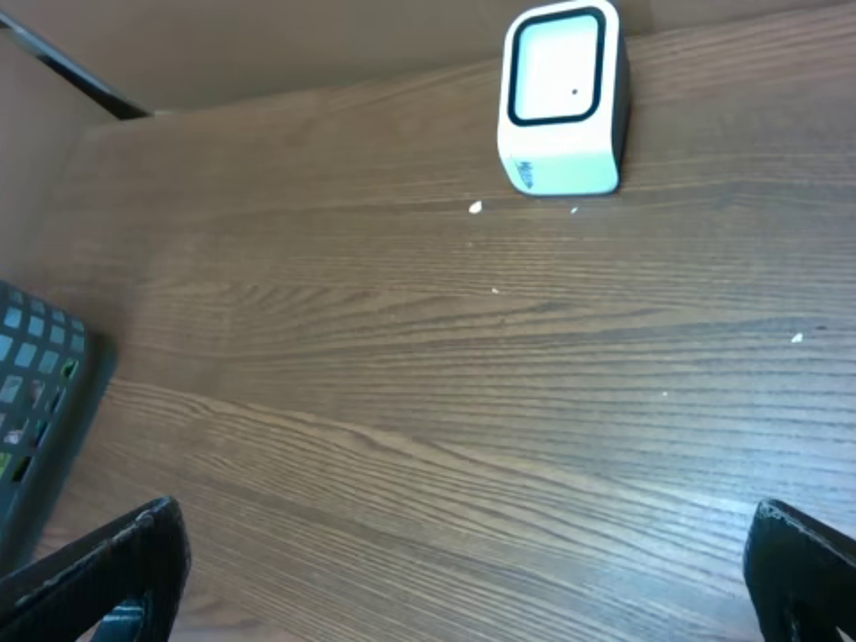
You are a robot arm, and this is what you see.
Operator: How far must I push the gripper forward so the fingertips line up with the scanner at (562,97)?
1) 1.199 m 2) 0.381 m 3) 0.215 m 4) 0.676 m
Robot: 2
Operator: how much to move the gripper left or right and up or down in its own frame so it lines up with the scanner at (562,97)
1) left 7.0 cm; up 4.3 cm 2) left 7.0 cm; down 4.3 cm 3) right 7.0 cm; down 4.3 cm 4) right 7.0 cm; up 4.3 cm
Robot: 4
